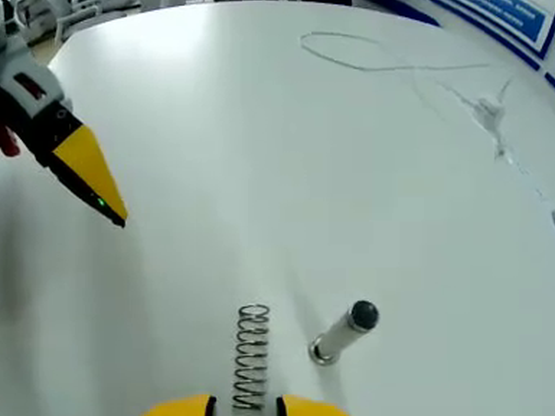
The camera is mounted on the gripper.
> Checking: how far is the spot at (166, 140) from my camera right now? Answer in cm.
about 22.7 cm
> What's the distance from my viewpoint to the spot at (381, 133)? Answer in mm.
about 263 mm
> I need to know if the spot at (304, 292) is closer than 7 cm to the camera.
no
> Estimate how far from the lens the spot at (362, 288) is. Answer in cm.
about 16.4 cm
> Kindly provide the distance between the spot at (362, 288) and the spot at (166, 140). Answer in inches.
about 7.1 in
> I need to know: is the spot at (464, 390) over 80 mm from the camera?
yes
